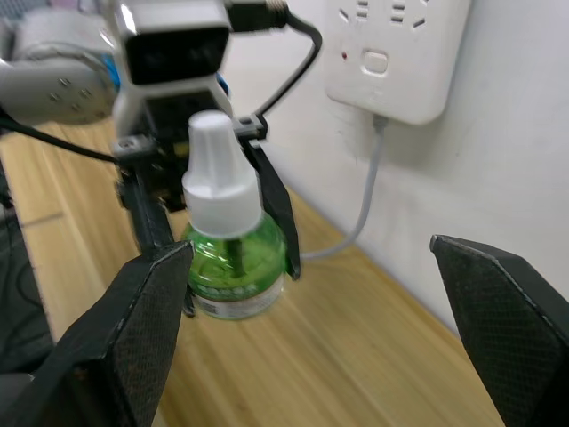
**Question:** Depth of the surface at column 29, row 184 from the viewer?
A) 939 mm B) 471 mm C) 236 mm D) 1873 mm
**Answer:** B)

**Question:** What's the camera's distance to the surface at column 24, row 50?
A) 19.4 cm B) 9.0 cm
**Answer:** A)

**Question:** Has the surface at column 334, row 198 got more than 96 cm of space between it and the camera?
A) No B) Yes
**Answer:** A)

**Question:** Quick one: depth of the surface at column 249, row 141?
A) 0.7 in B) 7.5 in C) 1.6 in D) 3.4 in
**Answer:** B)

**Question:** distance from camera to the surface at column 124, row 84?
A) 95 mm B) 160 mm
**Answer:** B)

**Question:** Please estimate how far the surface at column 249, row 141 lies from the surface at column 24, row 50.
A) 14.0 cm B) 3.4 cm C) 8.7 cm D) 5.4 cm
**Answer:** A)

